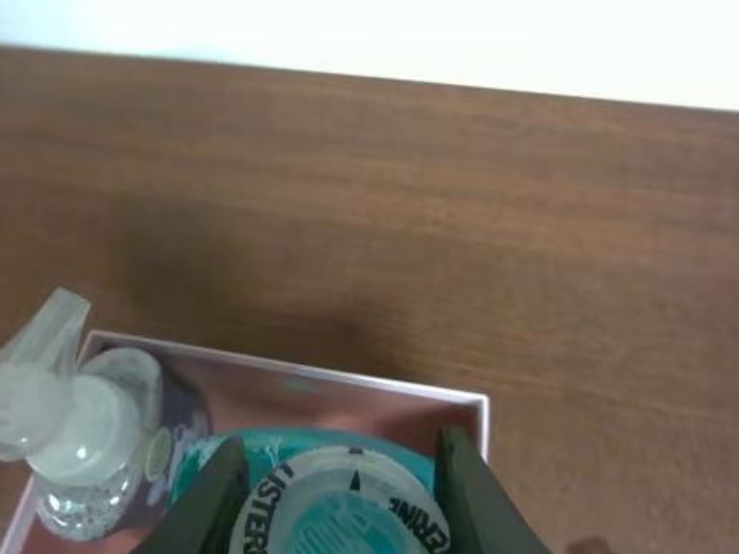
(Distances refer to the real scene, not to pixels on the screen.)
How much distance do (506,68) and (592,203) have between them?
12.8cm

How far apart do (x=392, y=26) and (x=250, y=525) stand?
0.412m

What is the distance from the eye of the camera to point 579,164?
40.8 centimetres

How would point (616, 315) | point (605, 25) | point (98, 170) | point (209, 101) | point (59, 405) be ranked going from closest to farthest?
point (59, 405)
point (616, 315)
point (605, 25)
point (98, 170)
point (209, 101)

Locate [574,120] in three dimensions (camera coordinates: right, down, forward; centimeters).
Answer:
(15.9, -12.3, 42.8)

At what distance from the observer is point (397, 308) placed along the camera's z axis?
35.5 cm

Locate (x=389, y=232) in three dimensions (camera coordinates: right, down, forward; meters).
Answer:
(0.014, -0.032, 0.382)

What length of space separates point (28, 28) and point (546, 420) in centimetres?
55.2

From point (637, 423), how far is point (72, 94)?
514 millimetres

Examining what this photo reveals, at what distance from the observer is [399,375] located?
0.334 metres

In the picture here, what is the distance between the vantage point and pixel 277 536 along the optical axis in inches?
2.49

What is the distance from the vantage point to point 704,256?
372 millimetres

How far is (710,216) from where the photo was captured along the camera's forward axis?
0.386m

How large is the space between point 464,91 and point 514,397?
25.6 centimetres

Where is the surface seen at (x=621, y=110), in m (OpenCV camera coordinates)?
(0.197, -0.131, 0.432)

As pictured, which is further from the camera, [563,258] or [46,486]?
[563,258]

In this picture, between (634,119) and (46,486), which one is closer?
(46,486)

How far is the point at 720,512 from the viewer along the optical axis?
0.985 feet

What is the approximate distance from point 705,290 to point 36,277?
0.462 meters

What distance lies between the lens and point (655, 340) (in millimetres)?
345

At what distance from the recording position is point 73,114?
1.453ft

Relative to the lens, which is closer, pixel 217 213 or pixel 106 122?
pixel 217 213

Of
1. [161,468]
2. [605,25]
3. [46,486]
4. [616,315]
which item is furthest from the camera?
[605,25]
